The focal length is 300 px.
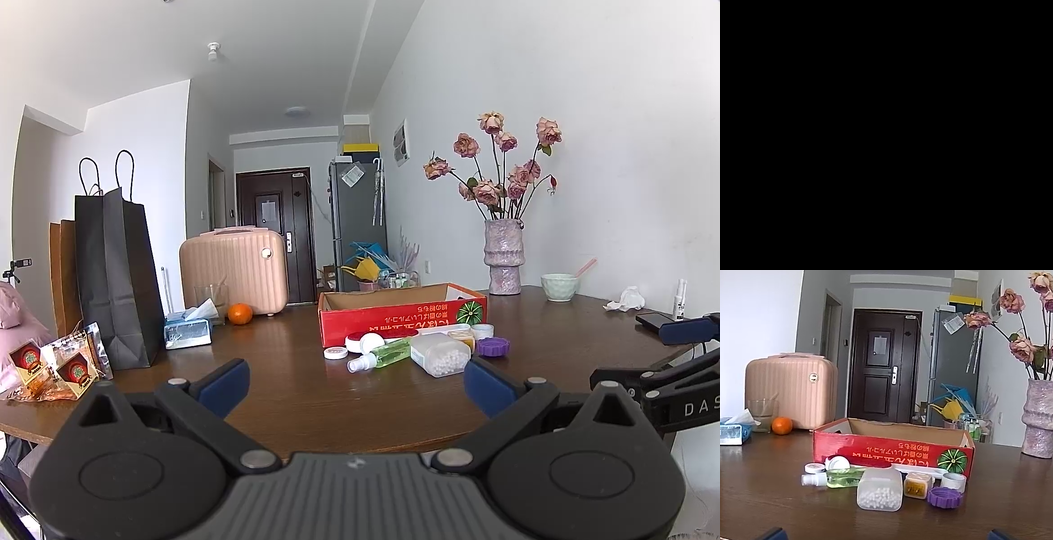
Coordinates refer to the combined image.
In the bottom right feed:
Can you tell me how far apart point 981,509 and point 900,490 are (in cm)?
13.4

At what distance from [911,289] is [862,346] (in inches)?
52.67

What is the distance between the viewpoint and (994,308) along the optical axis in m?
2.549

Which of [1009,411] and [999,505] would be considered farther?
[1009,411]

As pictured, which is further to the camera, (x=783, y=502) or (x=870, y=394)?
(x=870, y=394)

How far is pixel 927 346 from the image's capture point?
5.115 m

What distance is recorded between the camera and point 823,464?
617mm

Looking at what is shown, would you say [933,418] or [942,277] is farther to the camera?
[942,277]

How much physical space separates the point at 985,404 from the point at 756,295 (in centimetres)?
274.4

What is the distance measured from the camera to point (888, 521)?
1.250 feet

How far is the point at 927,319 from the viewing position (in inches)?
200.05

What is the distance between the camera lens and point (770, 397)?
943 mm

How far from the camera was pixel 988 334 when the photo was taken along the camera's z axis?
9.790ft

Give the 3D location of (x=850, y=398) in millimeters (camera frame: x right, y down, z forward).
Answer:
(-621, -124, 5335)

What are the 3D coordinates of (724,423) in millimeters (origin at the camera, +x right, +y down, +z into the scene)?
(-424, 34, 722)

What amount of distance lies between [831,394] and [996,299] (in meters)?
2.150

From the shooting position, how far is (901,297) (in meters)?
5.102
